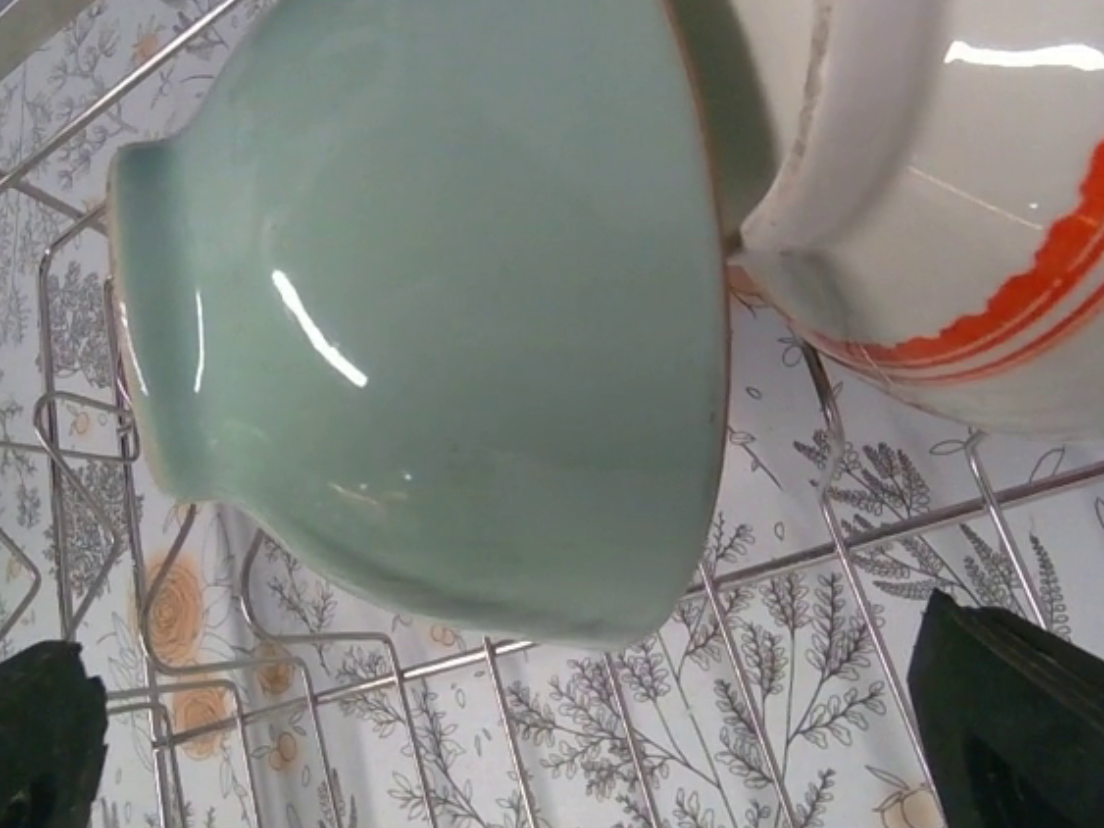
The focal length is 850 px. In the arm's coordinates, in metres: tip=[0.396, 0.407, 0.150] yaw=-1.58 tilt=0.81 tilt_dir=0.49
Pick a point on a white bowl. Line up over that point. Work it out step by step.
White bowl: at (1063, 163)
Where the gripper would land: (756, 639)
Error right in the image ≈ 0.059 m
Error up in the image ≈ 0.044 m
Image right, in the arm's axes = (cos(yaw), sin(yaw)) = (cos(-1.58), sin(-1.58)) = (-0.009, -1.000)
Image up, in the arm's axes = (-sin(yaw), cos(yaw)) = (1.000, -0.009)
Move = error right × image right + error up × image up = 0.059 × (-0.009, -1.000) + 0.044 × (1.000, -0.009) = (0.043, -0.059) m
Goal = tip + move = (0.396, 0.407) + (0.043, -0.059) = (0.439, 0.348) m
Distance to move = √(0.043² + (-0.059)²) = 0.073 m
Lined up to begin with (within 0.02 m)? 0.073 ≥ 0.02, so no
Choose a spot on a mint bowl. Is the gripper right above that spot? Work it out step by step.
Mint bowl: at (436, 281)
Where the gripper would land: (756, 639)
Error right in the image ≈ 0.003 m
Error up in the image ≈ 0.041 m
Image right, in the arm's axes = (cos(yaw), sin(yaw)) = (cos(-1.58), sin(-1.58)) = (-0.009, -1.000)
Image up, in the arm's axes = (-sin(yaw), cos(yaw)) = (1.000, -0.009)
Move = error right × image right + error up × image up = 0.003 × (-0.009, -1.000) + 0.041 × (1.000, -0.009) = (0.041, -0.003) m
Goal = tip + move = (0.396, 0.407) + (0.041, -0.003) = (0.437, 0.404) m
Distance to move = √(0.041² + (-0.003)²) = 0.041 m
Lined up (within 0.02 m)? 0.041 ≥ 0.02, so no
